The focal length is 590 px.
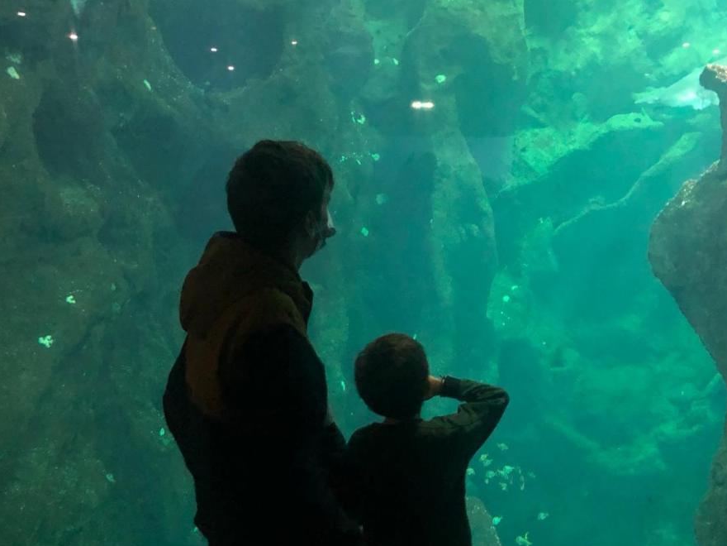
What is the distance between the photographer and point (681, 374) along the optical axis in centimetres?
1857

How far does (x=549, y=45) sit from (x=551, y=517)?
15.6 meters

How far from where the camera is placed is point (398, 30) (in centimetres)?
1823

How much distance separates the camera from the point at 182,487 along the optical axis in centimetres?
1230

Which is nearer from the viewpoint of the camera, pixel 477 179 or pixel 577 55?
pixel 477 179

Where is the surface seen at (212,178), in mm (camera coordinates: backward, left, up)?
(-13831, 3429, 2190)

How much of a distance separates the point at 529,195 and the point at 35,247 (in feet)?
47.3

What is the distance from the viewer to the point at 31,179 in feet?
32.5

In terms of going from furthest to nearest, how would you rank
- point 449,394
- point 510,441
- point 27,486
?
point 510,441, point 27,486, point 449,394

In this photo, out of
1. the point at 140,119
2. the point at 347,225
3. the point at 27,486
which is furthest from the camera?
the point at 347,225

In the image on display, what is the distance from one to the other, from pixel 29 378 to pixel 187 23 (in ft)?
31.3

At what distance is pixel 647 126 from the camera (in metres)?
19.1

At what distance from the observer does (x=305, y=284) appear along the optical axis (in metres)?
1.91

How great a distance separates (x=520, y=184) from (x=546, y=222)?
1842mm

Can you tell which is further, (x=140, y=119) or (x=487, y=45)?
(x=487, y=45)

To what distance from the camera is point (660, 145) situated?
757 inches

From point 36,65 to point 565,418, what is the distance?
658 inches

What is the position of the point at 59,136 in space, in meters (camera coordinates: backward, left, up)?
(-11.07, 5.45, 2.49)

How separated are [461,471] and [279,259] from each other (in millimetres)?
1213

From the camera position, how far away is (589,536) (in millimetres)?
17673

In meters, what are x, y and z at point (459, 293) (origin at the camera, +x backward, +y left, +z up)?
(-17.32, -2.87, -0.59)

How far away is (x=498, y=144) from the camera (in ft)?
61.4

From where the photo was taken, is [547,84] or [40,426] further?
[547,84]
